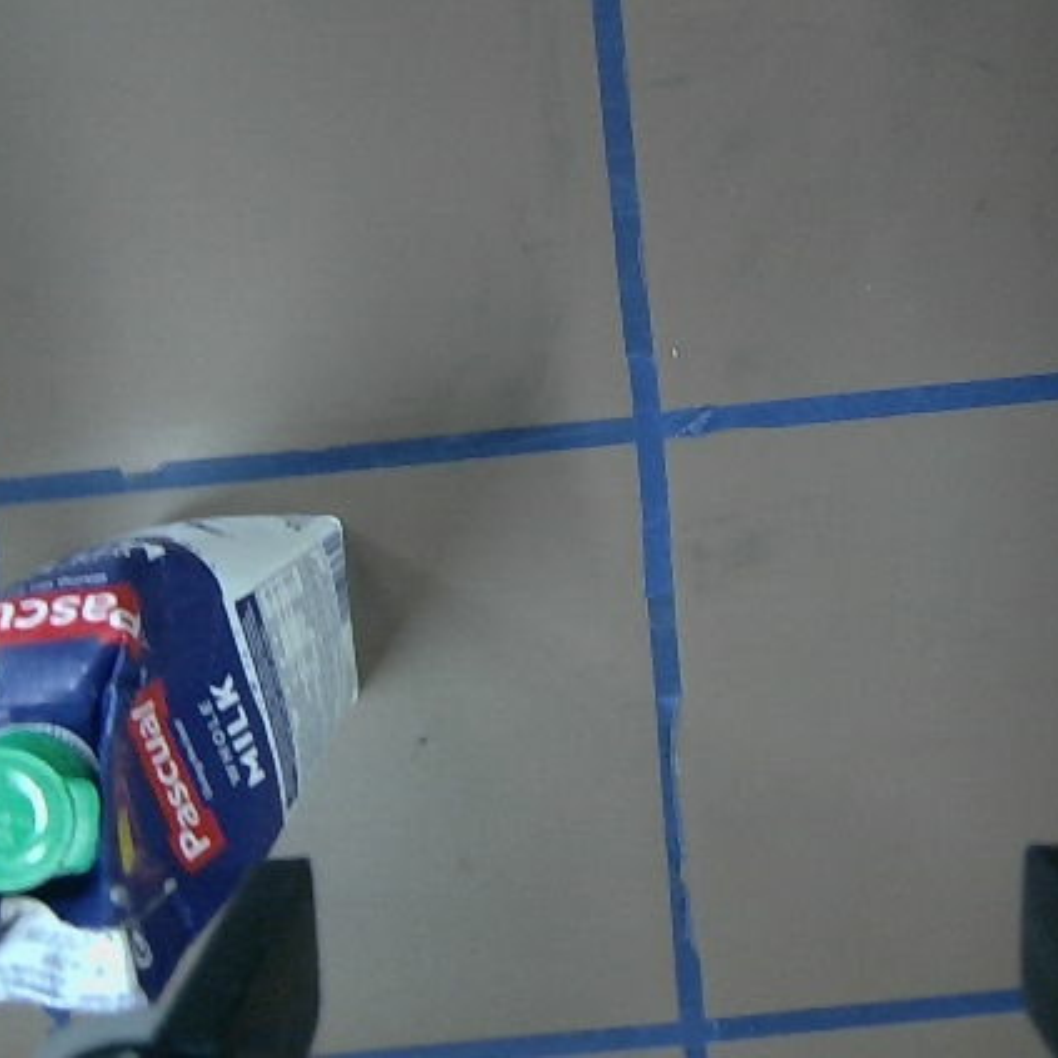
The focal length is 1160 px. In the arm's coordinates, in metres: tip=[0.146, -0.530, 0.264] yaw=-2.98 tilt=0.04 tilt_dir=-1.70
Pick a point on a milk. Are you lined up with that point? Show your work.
Milk: at (123, 761)
Going straight down, the gripper lands at: (602, 564)
Gap right in the picture ≈ -0.107 m
Gap up in the picture ≈ -0.011 m
Picture right, in the arm's axes = (cos(yaw), sin(yaw)) = (cos(-2.98), sin(-2.98)) = (-0.987, -0.161)
Picture up, in the arm's axes = (-sin(yaw), cos(yaw)) = (0.161, -0.987)
Move = gap right × picture right + gap up × picture up = -0.107 × (-0.987, -0.161) + (-0.011) × (0.161, -0.987) = (0.104, 0.028) m
Target = tip + move = (0.146, -0.530) + (0.104, 0.028) = (0.250, -0.502) m
Distance to move = √(0.104² + 0.028²) = 0.108 m
Lined up (within 0.02 m)? 0.108 ≥ 0.02, so no
